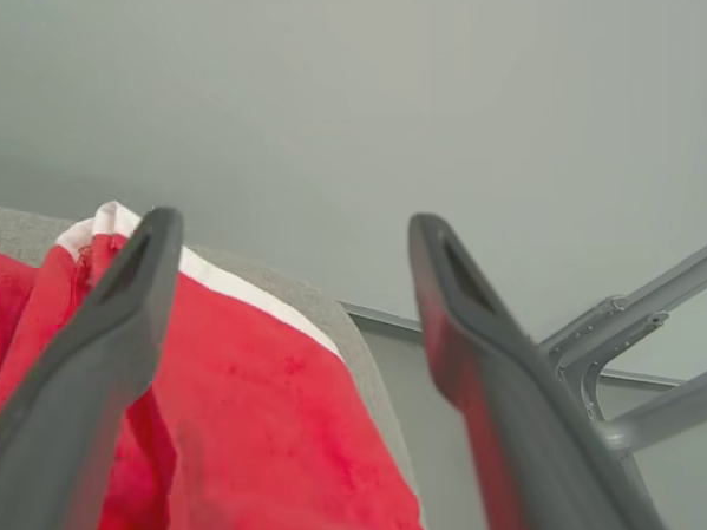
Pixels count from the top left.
| nearest to cam (point (200,484)|point (438,267)) | Point (438,267). |
| the red garment @ (256,462) z-depth | 9 in. |
| point (207,355) distance from lens | 10 in. |
| point (341,102) distance from viewpoint | 21 in. |
| depth reading for point (456,282) | 4 in. |
